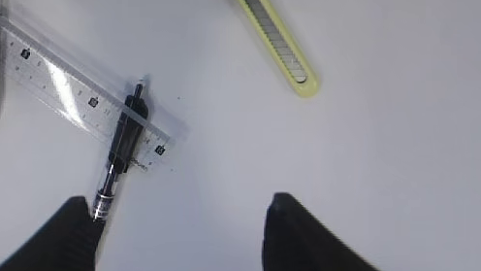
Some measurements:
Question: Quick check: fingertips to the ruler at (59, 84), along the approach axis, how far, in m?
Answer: Approx. 0.172 m

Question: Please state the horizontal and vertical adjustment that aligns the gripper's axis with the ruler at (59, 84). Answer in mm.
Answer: 67 mm to the left, 33 mm down

